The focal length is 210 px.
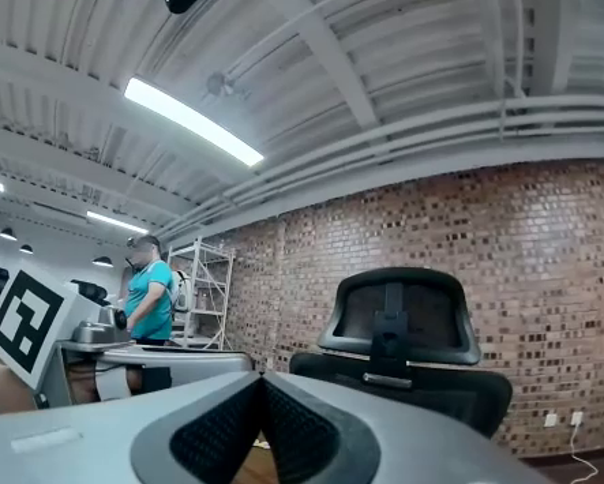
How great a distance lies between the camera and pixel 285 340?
199.5 cm

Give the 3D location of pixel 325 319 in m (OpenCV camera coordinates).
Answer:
(0.233, 0.724, 1.863)

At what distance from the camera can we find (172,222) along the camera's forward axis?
3288mm

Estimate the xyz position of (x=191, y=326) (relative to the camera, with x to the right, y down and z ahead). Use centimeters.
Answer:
(-171.6, 131.9, 274.8)

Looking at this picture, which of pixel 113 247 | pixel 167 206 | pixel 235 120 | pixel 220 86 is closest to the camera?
pixel 220 86

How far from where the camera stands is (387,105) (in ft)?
5.775

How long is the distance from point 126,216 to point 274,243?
152.68 inches

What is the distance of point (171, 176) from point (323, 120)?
7.467 ft

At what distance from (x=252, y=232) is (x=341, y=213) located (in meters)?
1.259

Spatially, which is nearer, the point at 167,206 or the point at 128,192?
the point at 128,192

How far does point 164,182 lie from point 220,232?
4.048 feet

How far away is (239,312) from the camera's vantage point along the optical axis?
8.062ft

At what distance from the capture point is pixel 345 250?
1997mm

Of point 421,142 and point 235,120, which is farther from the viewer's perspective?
point 235,120

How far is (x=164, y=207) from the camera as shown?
9.823 feet

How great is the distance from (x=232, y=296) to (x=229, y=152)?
6.063 ft

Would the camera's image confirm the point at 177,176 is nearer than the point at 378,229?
No

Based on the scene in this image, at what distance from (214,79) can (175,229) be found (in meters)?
3.266

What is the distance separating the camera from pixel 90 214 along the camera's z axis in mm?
2352

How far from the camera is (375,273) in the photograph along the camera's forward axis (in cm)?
43.2

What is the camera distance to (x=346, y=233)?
2047mm

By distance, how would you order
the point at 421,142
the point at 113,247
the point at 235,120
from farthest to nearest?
1. the point at 113,247
2. the point at 235,120
3. the point at 421,142

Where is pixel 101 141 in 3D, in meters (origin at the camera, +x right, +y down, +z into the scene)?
(-2.442, -1.406, 1.775)
